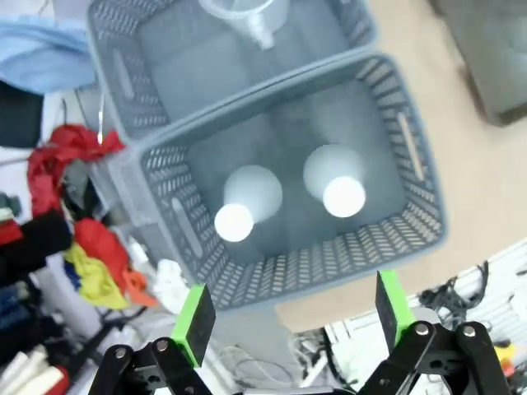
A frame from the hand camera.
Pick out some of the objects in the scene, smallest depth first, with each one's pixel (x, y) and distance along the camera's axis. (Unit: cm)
white bottle: [333, 174], 32.2 cm
white bottle: [253, 194], 34.5 cm
gray plastic basket: [169, 187], 36.5 cm
gray plastic basket: [160, 63], 40.0 cm
black cable: [445, 296], 55.6 cm
light blue cloth: [39, 55], 84.8 cm
red cloth: [67, 143], 122.8 cm
yellow cloth: [98, 287], 127.7 cm
red cloth: [99, 242], 130.3 cm
orange cloth: [136, 282], 133.0 cm

